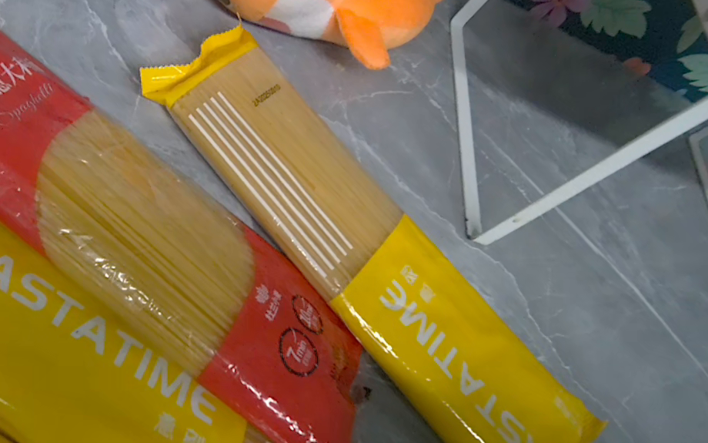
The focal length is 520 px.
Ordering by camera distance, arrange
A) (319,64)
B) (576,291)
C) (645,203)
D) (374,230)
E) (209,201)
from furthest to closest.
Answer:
(645,203)
(576,291)
(319,64)
(374,230)
(209,201)

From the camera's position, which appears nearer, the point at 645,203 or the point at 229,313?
the point at 229,313

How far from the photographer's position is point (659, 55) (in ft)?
2.204

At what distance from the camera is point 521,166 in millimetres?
457

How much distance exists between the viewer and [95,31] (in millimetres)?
279

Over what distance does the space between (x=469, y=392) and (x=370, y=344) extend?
5.6 centimetres

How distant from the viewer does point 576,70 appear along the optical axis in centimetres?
57.6

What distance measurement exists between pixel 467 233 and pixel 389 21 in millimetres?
144

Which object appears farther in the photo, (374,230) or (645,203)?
(645,203)

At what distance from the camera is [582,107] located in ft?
1.807

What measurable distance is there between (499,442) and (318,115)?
0.192m

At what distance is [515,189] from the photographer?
1.445ft

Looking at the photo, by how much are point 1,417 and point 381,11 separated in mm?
309

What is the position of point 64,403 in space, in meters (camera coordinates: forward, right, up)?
(0.175, -0.109, -0.065)

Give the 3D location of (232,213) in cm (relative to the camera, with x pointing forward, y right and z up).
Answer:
(26.3, -6.5, 0.4)

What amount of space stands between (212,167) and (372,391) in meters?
0.146

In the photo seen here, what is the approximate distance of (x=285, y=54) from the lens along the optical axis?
0.361 m

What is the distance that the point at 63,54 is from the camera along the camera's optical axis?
0.260 meters

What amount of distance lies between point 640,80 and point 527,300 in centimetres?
35.5

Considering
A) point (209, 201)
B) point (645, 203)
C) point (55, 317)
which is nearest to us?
point (55, 317)

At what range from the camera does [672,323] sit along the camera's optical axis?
475 mm

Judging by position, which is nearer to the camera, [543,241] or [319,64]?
[319,64]

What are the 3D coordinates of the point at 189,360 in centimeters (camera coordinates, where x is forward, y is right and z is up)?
(21.0, -7.0, -5.6)
